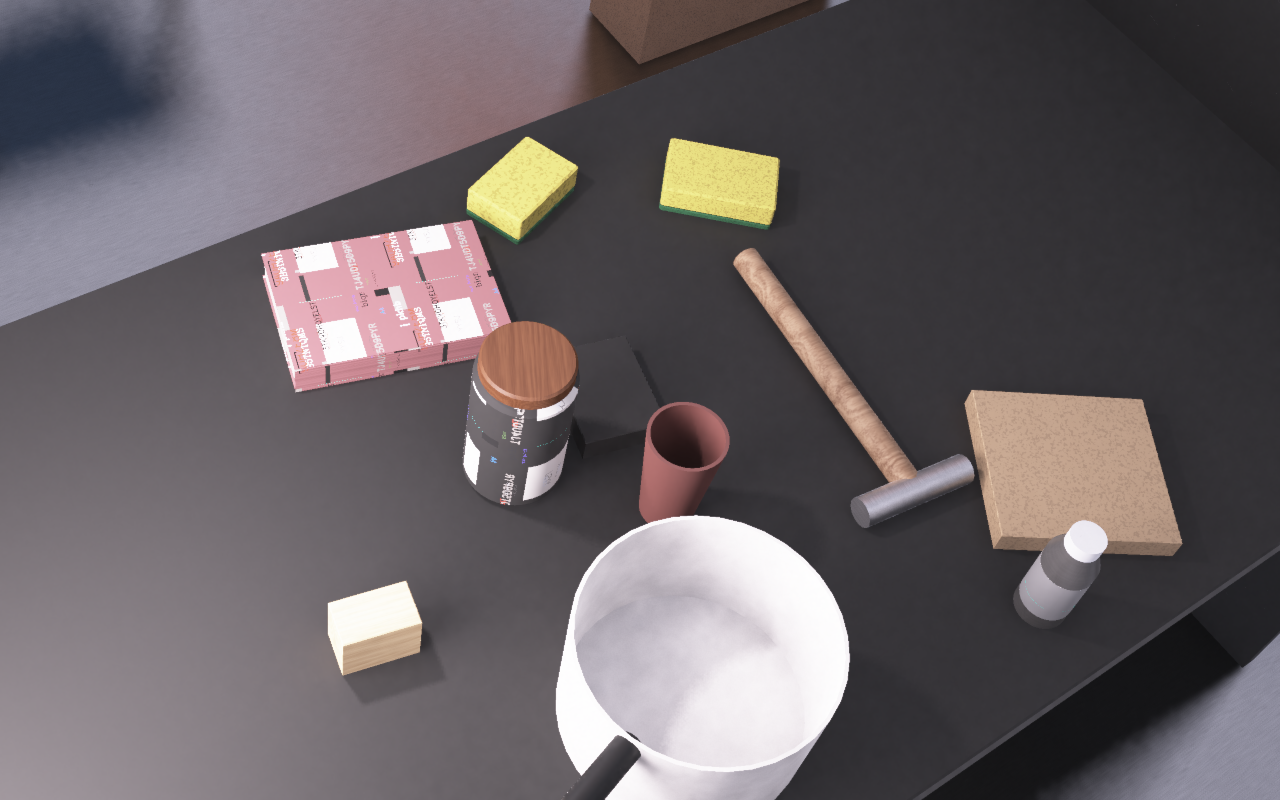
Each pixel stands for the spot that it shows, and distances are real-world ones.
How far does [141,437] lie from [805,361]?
0.565 m

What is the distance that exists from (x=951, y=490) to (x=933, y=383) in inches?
4.82

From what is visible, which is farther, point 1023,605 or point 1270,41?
point 1270,41

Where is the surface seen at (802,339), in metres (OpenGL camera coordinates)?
(0.144, 0.054, -1.422)

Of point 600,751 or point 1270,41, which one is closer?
point 600,751

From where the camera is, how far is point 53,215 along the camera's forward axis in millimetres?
2171

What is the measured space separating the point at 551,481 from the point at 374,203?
347 mm

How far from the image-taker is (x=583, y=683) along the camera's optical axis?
1094mm

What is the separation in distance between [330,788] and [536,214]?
1.846 feet

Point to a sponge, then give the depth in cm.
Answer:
(720, 184), 150.8 cm

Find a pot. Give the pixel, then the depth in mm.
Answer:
[698,665], 1240 mm

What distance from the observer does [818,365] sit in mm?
1410

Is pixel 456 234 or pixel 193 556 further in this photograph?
pixel 456 234

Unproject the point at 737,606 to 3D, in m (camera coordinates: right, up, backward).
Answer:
(0.077, -0.163, -1.266)

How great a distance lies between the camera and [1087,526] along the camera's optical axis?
4.081ft

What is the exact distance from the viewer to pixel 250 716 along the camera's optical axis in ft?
3.823

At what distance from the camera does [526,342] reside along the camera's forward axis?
1.215 meters

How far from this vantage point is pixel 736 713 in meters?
1.221

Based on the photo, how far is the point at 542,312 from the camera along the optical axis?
1425 millimetres
